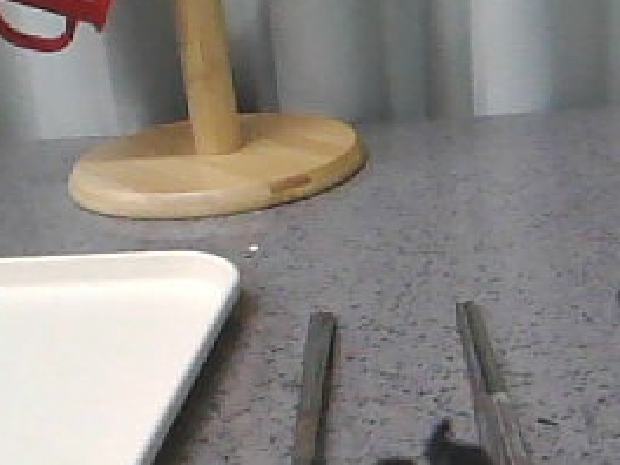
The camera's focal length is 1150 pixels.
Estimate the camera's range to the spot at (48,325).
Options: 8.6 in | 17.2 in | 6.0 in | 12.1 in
17.2 in
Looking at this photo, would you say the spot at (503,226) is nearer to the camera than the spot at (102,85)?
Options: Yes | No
Yes
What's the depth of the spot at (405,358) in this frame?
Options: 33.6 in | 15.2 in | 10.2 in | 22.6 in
15.2 in
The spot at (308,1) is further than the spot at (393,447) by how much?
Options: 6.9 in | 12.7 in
12.7 in
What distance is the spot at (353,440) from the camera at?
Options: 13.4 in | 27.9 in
13.4 in
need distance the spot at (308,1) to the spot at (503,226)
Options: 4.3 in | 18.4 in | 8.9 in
8.9 in
